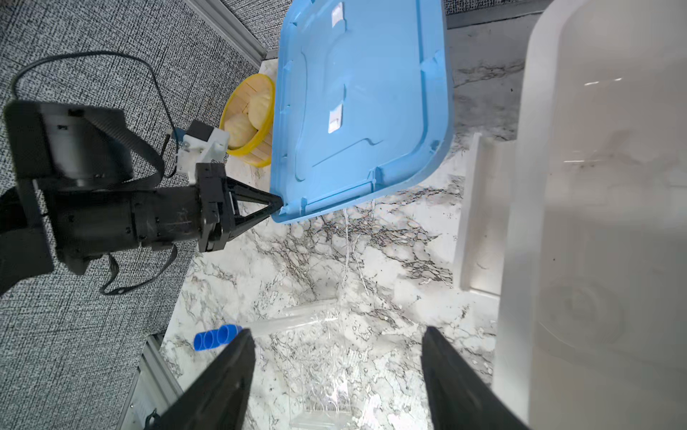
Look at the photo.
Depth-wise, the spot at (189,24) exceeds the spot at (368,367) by 23.4 centimetres.
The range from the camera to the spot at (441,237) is 28.8 centimetres.
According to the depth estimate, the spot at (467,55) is 32.2 centimetres from the camera.
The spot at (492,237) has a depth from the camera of 14.0 centimetres.
